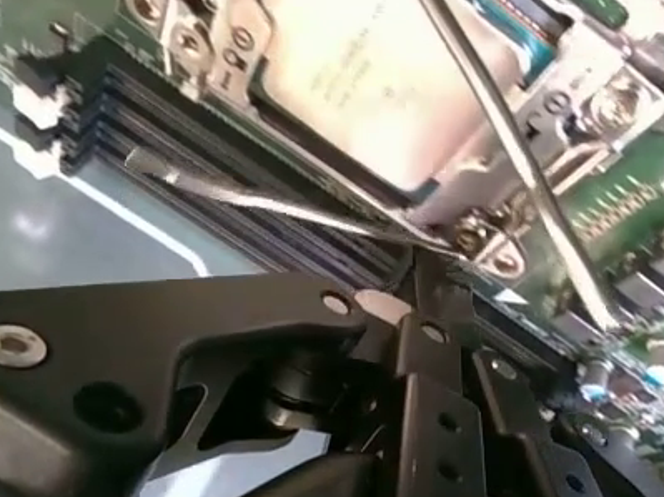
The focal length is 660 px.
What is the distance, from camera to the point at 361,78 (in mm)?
123

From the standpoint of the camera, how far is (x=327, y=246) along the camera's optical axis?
17.2 centimetres

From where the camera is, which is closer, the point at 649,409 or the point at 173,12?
the point at 173,12

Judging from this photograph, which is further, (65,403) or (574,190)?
(574,190)

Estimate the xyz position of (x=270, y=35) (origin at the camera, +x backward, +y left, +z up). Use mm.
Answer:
(-125, 11, 39)

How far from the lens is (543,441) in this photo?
0.094 m

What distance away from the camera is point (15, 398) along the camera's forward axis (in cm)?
6.7

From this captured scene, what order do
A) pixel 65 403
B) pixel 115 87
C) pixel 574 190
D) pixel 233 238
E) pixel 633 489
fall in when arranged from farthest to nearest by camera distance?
pixel 233 238 → pixel 115 87 → pixel 574 190 → pixel 633 489 → pixel 65 403

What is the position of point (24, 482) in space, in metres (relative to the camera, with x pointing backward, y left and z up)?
(-0.067, 0.031, -0.023)

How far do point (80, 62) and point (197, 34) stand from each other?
0.107 feet

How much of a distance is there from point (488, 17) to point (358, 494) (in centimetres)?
7.6

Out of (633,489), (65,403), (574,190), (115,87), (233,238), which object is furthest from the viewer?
(233,238)

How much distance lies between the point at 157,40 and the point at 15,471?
0.349ft

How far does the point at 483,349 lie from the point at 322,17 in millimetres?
67

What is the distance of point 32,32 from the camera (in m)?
0.165

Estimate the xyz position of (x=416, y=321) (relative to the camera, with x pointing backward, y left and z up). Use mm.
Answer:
(-119, -16, -13)

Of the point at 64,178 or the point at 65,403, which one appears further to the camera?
the point at 64,178

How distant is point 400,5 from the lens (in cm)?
11.0

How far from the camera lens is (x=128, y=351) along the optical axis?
0.264ft

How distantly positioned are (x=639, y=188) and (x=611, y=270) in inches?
0.92

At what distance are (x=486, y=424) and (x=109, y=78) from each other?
0.114 meters

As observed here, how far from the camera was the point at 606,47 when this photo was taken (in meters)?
0.100

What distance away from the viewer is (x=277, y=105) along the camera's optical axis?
0.141 metres
